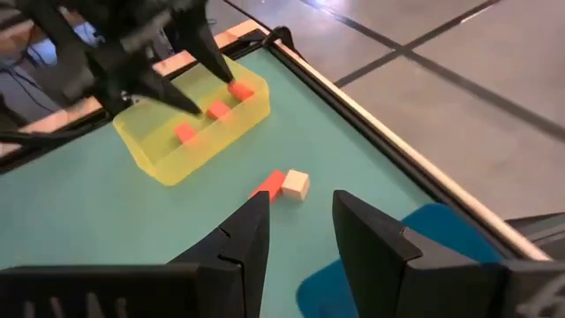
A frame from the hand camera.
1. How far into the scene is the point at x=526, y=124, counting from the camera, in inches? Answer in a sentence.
The point at x=526, y=124 lies at roughly 55.1 in from the camera.
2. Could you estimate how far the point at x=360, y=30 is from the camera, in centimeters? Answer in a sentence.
The point at x=360, y=30 lies at roughly 226.6 cm from the camera.
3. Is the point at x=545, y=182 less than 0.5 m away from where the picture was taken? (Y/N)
N
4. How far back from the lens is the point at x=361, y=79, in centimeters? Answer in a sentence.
The camera is separated from the point at x=361, y=79 by 187.5 cm.
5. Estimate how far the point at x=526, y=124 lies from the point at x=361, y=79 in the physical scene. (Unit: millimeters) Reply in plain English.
Straight-line distance, the point at x=361, y=79 to the point at x=526, y=124: 905 mm.
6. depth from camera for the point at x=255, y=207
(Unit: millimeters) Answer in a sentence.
Seen from the camera, the point at x=255, y=207 lies at a depth of 89 mm.
